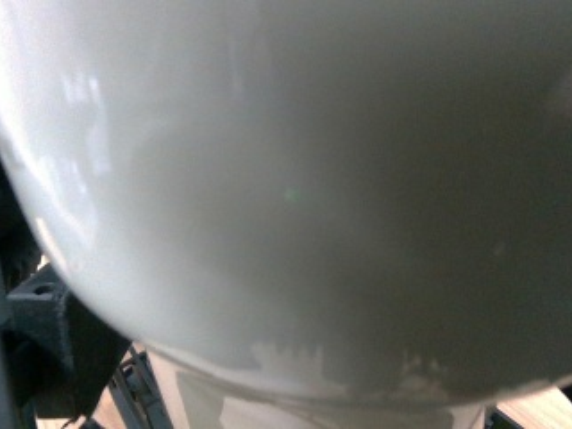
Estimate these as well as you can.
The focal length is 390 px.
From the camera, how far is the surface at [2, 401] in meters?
0.052

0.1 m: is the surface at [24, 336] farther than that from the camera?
no

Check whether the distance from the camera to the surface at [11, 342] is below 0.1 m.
yes

